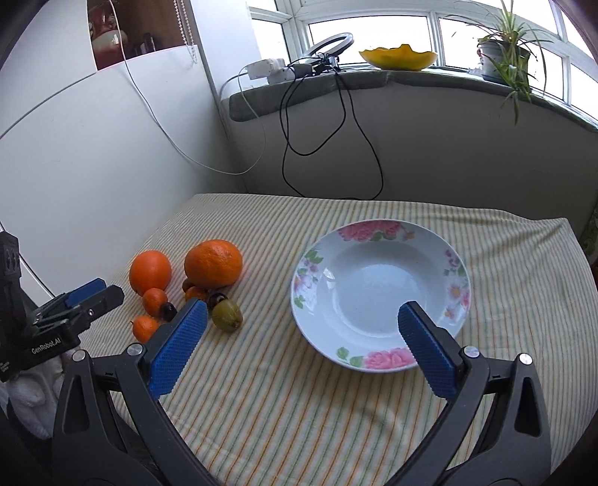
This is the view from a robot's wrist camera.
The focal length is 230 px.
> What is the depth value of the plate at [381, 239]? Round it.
About 26 cm
